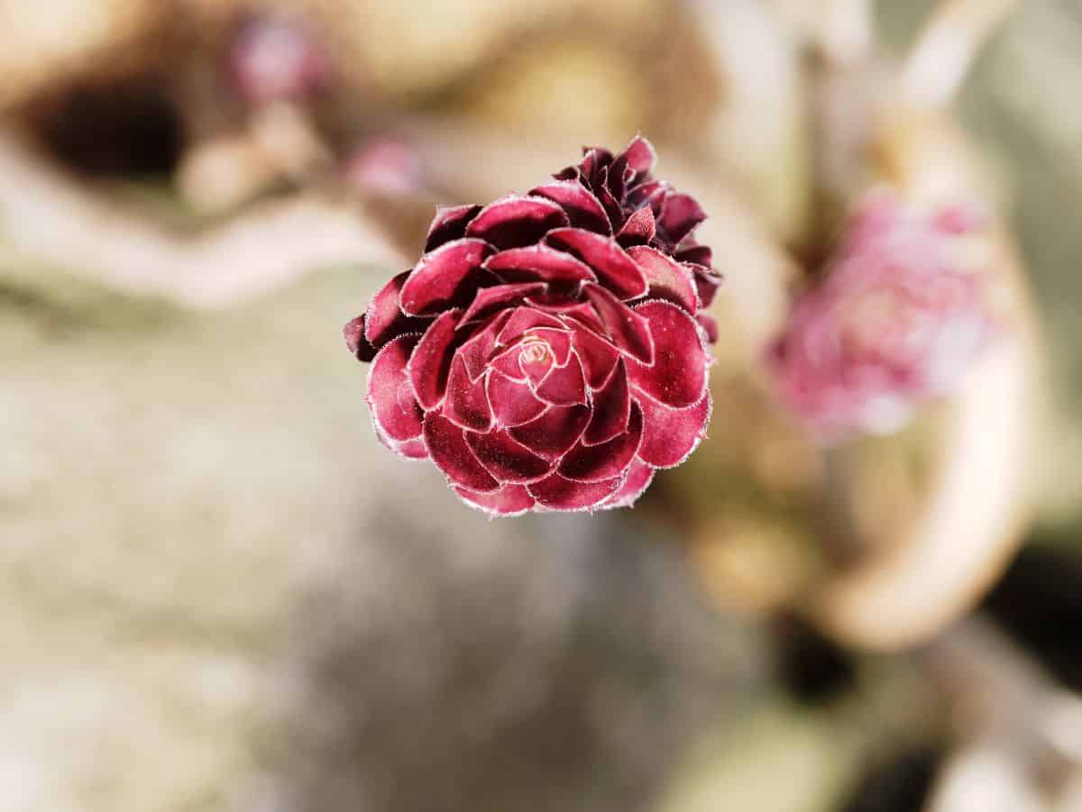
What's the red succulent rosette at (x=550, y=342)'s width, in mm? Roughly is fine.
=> 56
